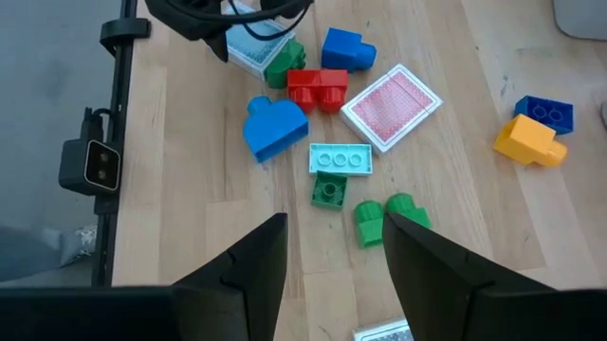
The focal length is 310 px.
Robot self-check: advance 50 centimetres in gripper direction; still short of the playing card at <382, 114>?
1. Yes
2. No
2
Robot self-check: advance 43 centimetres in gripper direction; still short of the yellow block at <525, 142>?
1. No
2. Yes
1
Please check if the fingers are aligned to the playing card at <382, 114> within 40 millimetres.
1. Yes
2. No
2
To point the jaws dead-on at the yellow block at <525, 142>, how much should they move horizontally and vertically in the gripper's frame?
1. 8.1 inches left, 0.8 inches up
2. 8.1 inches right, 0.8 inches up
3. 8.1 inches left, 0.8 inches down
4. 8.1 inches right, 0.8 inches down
4
